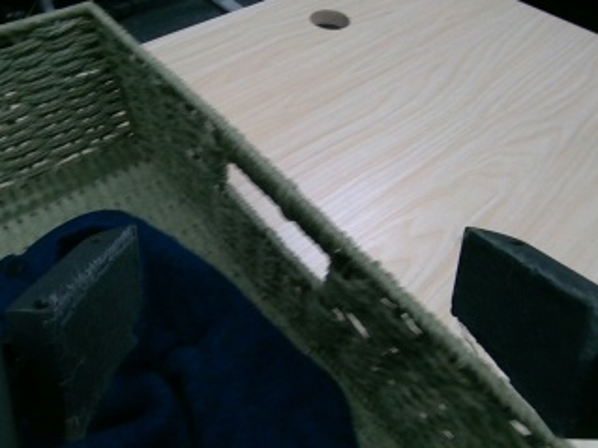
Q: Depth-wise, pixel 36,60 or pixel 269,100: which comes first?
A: pixel 36,60
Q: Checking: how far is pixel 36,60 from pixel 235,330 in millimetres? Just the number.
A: 217
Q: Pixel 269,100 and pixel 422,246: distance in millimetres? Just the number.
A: 202
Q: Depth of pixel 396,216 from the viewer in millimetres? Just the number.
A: 328
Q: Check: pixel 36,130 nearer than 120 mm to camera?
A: No
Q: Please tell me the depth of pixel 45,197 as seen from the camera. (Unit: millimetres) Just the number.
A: 290
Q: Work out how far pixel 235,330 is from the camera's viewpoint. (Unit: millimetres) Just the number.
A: 229
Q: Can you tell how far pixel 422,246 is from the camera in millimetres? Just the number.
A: 314
